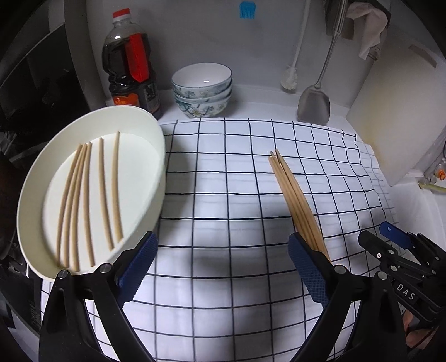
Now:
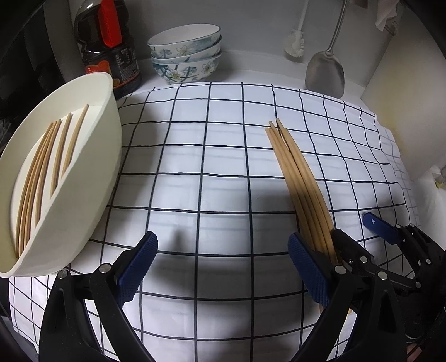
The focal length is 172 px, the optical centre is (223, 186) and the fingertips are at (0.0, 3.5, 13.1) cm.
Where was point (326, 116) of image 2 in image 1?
[313, 142]
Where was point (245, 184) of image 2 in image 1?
[256, 199]
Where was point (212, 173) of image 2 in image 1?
[234, 192]
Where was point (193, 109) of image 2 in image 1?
[214, 143]
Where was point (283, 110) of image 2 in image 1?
[280, 141]
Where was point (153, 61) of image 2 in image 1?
[176, 97]
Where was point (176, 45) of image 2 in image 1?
[199, 89]
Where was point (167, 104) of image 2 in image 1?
[192, 138]
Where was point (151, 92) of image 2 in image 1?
[176, 124]
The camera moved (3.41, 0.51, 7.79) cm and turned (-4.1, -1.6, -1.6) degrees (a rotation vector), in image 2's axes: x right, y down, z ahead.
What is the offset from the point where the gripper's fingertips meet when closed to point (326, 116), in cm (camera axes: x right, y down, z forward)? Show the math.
Match in image 1: (313, 142)
Lens distortion: too large to triangulate
Depth: about 22.5 cm
Right of the camera: about 16.8 cm
Down from the camera: about -11.3 cm
Offset = (right, down, depth) - fingertips = (16.8, -11.3, 22.5) - (0.0, 3.5, 13.1) = (16.8, -14.8, 9.4) cm
Would the fingertips close on that exact spot? no
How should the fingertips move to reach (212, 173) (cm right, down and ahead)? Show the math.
Match in image 1: (234, 192)
Lens distortion: small
Without the rotation = (234, 192) rotated by (4.1, 1.6, 1.6) degrees = (239, 180)
Disparity in x = 239 - 212 = 27 px
Pixels from centre = 239 - 223 = 16 px
Depth = (focal length * move right - pixels from centre * move ahead) / disparity = (172 * 3.41 - 16 * 7.79) / 27 = (586.52 - 124.64) / 27 = 461.88 / 27 = 17.1 cm
Right of the camera = (x - centre x) * depth / focal length = (212 - 223) * 17.1 / 172 = -1.1 cm
Down from the camera = (y - centre y) * depth / focal length = (173 - 186) * 17.1 / 172 = -1.3 cm
Offset = (right, down, depth) - fingertips = (-1.1, -1.3, 17.1) - (0.0, 3.5, 13.1) = (-1.1, -4.8, 4.0) cm
Would the fingertips close on that exact spot? no
